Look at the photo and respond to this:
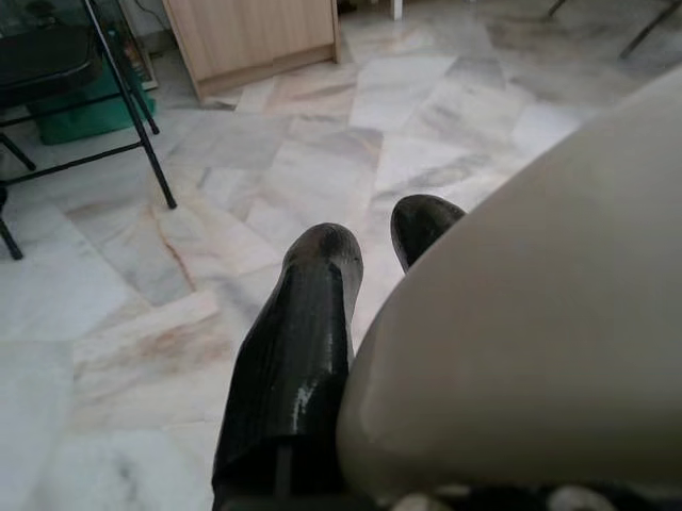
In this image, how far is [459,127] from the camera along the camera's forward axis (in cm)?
129.8

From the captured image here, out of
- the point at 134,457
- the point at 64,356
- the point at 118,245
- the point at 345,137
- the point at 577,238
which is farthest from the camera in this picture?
the point at 345,137

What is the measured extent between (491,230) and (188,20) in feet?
5.04

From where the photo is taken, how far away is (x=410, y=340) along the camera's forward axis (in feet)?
0.21

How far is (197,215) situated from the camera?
111.8 centimetres

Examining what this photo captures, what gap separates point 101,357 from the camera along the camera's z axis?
2.844 ft

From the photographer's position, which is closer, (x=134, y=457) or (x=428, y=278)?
(x=428, y=278)

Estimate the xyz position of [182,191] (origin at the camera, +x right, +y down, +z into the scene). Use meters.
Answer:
(-0.438, -0.165, 1.190)

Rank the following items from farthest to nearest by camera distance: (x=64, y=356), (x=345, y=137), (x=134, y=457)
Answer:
(x=345, y=137)
(x=64, y=356)
(x=134, y=457)

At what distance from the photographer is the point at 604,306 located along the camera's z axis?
0.05m

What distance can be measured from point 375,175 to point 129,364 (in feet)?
2.45

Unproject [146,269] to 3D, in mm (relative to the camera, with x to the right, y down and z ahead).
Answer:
(-456, 45, 1007)

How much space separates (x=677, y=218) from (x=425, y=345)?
3.4 cm

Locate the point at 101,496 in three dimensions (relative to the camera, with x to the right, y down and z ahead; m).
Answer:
(-0.395, 0.407, 0.709)

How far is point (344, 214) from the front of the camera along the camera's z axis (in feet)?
3.55

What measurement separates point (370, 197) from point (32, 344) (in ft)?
2.71

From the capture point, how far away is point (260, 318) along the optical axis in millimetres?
87

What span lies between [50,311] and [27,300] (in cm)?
7.6

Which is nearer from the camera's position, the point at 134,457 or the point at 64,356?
the point at 134,457

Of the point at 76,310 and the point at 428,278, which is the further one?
the point at 76,310

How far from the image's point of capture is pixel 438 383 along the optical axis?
57 millimetres

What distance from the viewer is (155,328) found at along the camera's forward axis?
0.90m

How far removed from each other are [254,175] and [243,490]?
1199 millimetres
